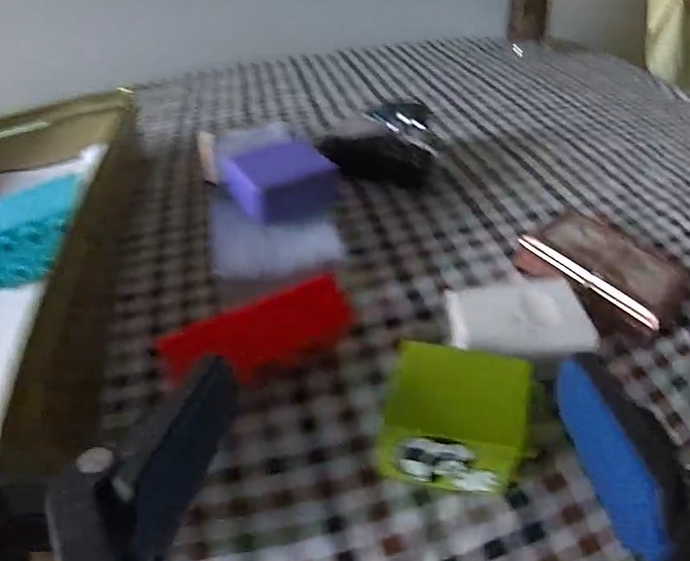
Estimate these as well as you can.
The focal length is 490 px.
Prompt: Tell me how far into the scene the teal block at pixel <23, 227> sits, measured from the camera.
Response: Approximately 0.193 metres

Prompt: Tell me how far into the scene the point at <526, 220> sits, measured from the camera.
Response: Approximately 0.240 metres

Prompt: Tell me how far into the scene the lime block at pixel <455, 423> sits, measured from the camera.
Response: Approximately 0.120 metres

Prompt: Tell me how far into the scene the gold tin tray at pixel <91, 243> sits, measured from the camera.
Response: Approximately 0.182 metres

